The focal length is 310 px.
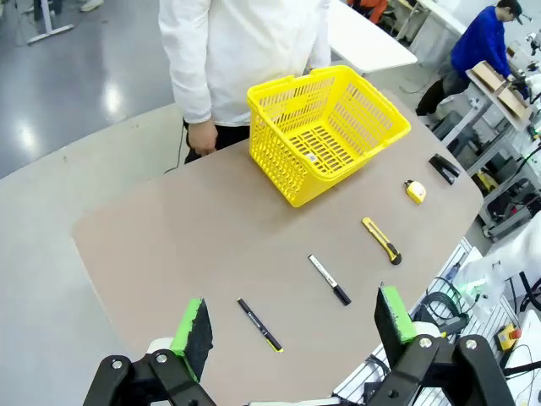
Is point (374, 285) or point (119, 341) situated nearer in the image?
point (374, 285)

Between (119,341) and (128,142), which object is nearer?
(119,341)

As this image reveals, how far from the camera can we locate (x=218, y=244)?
630 mm

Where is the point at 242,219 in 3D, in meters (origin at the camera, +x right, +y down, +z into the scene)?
(-0.060, 0.028, 0.671)

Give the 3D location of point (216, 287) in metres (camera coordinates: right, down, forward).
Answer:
(-0.104, 0.158, 0.585)

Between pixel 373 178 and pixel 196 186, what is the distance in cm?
48.7

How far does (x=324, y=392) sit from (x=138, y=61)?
2480 millimetres

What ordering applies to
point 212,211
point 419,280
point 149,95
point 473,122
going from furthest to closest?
point 473,122
point 149,95
point 419,280
point 212,211

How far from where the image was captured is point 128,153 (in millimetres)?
1679

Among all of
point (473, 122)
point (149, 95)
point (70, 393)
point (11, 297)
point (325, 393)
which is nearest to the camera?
point (325, 393)

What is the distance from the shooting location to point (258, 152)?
69.2 cm

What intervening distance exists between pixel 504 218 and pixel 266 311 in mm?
2445

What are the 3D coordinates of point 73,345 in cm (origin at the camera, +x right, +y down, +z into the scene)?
(-90.7, 64.0, 110.5)

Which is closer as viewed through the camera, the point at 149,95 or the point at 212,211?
the point at 212,211

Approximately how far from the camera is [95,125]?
1.716 meters

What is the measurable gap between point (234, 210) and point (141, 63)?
2.043 metres

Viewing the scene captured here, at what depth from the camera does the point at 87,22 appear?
88.75 inches

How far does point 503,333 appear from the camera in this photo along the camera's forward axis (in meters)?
0.819

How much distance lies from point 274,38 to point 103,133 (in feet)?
4.952

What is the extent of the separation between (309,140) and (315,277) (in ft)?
1.251

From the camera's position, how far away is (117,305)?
1.685 feet

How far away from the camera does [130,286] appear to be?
21.21 inches

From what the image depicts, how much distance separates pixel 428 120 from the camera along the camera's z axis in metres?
2.658
